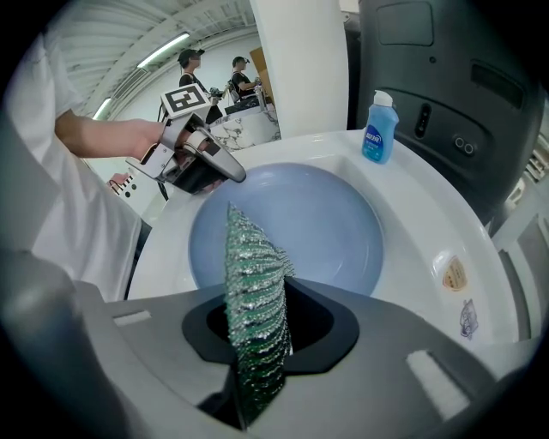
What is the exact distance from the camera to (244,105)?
1119 mm

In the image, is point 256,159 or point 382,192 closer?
point 382,192

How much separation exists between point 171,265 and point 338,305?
0.190 m

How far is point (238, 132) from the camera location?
0.638 metres

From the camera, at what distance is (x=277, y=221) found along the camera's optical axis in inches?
7.05

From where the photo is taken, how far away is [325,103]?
12.98 inches

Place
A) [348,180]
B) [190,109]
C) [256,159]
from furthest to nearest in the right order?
[256,159]
[348,180]
[190,109]

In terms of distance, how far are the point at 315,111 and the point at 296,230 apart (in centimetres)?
42.0

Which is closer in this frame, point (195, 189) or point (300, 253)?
point (300, 253)

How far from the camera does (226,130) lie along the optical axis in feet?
2.041

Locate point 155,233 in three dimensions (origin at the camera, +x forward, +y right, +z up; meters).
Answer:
(0.163, -0.193, -0.030)

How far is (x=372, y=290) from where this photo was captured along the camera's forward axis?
105 millimetres

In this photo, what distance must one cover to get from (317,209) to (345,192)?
5.1cm

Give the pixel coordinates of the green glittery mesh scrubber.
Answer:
(253,318)

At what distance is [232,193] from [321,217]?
5.59 inches

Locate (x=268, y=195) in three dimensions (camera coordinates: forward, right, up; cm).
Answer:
(20.7, -1.3, 3.1)

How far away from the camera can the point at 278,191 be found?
209mm

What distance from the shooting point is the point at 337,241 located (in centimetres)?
14.8
